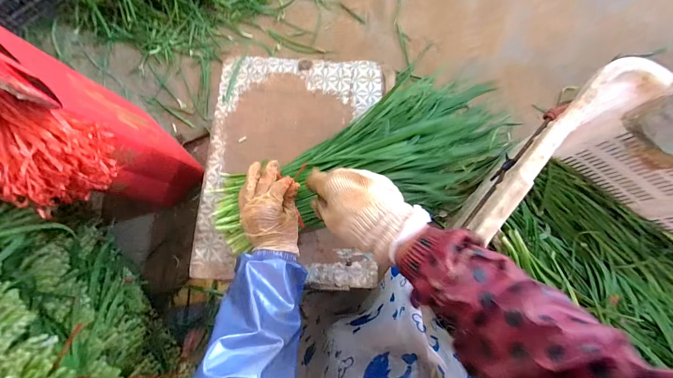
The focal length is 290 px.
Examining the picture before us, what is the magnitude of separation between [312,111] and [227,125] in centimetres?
15.9

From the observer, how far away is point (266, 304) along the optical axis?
31.9 centimetres

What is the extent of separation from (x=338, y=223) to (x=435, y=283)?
0.366 feet

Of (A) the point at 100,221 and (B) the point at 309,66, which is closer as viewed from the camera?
(B) the point at 309,66

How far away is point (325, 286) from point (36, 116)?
1.549 feet

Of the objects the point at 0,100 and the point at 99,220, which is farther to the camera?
the point at 99,220

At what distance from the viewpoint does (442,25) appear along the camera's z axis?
82.7 cm

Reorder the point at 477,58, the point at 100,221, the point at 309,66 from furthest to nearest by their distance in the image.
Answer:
the point at 477,58, the point at 100,221, the point at 309,66

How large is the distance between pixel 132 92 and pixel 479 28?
101.3cm

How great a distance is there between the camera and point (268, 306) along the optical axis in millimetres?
319

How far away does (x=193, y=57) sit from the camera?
832 millimetres

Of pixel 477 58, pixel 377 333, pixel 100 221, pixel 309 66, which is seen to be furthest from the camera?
pixel 477 58

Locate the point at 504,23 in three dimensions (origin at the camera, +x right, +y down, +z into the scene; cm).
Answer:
(48.7, -48.0, 82.9)

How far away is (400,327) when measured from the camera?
34.6 cm

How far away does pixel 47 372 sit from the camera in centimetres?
31.5

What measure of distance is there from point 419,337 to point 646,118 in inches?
20.37

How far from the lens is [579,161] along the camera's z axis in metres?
0.65

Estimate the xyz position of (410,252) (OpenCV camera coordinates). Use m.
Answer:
(0.066, 0.057, 0.253)

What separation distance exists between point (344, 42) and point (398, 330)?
79.0cm

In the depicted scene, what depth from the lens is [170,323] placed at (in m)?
0.69

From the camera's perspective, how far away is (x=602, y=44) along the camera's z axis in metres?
0.81

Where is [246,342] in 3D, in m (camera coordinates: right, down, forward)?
(-0.090, 0.154, 0.287)
